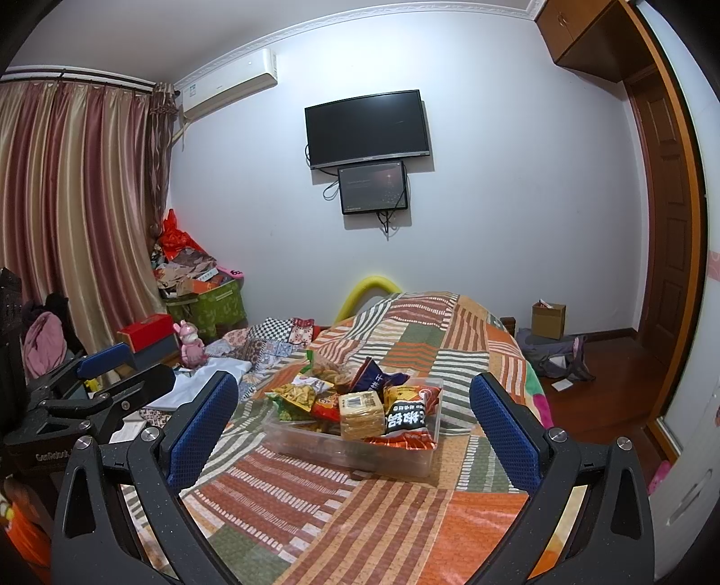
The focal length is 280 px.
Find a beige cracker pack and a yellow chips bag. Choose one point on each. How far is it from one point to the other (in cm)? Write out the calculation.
Beige cracker pack: at (362, 407), depth ≈ 32.6 cm
Yellow chips bag: at (297, 396), depth ≈ 38.1 cm
Offset in the image plane ≈ 9.2 cm
Depth offset = 38.1 - 32.6 = 5.5 cm
Distance = √(offset in the image plane² + depth offset²) = √(9.2² + 5.5²) = 10.7 cm
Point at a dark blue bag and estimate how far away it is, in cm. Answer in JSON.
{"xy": [373, 378], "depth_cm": 39.8}
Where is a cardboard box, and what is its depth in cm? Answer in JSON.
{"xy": [548, 320], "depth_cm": 125.6}
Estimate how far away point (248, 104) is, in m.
1.567
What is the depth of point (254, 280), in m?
1.962
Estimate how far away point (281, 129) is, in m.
1.587
